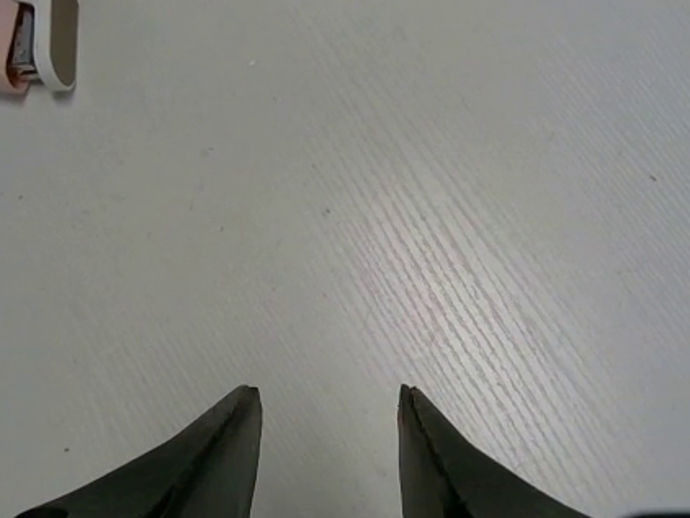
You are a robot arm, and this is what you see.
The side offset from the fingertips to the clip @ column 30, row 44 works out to 0.16 metres left.
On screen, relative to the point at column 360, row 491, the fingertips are higher.
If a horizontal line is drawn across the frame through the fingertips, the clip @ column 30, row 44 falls above it.
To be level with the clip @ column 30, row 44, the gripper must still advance 0.23 metres.
